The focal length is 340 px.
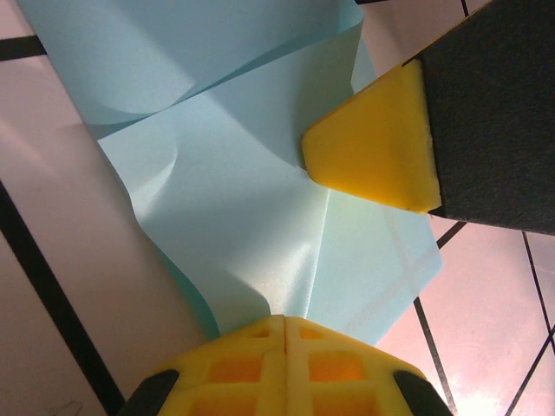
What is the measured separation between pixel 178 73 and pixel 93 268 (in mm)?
50

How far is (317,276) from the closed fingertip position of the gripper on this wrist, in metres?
0.022

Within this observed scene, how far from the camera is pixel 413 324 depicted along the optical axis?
0.131 meters

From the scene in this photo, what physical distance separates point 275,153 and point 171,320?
5.2cm

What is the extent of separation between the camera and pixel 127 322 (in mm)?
76

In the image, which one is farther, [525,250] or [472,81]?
[525,250]

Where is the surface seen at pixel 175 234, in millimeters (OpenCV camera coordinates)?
(-24, 6, 82)

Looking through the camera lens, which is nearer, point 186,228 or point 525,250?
point 186,228

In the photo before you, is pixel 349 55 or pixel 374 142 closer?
pixel 374 142

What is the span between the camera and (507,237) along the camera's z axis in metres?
0.178

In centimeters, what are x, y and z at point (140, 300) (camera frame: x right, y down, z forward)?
(-3.1, 2.0, 7.7)

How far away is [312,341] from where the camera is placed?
3.01 inches

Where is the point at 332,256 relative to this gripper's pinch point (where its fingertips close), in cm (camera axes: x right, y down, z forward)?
(1.7, -1.9, 1.6)

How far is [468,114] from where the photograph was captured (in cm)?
7.1

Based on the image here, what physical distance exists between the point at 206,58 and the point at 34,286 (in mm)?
66

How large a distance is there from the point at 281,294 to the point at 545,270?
0.191 m

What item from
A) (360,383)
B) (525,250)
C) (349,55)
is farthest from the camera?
(525,250)

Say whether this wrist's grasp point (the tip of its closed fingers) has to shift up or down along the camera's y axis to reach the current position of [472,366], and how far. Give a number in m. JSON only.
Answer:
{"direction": "down", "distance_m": 0.036}

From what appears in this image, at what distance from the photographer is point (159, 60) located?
0.270 ft

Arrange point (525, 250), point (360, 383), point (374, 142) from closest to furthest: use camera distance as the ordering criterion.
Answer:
point (360, 383)
point (374, 142)
point (525, 250)

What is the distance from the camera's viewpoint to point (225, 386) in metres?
0.060

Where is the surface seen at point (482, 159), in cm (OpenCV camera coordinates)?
(4.4, -1.1, 7.2)

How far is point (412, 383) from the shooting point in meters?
0.060

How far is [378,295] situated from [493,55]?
0.267 ft

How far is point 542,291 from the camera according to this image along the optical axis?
19.9 centimetres

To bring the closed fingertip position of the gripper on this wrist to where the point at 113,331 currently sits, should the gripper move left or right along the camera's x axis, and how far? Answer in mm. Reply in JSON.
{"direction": "left", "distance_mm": 37}

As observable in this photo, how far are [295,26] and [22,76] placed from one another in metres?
0.075
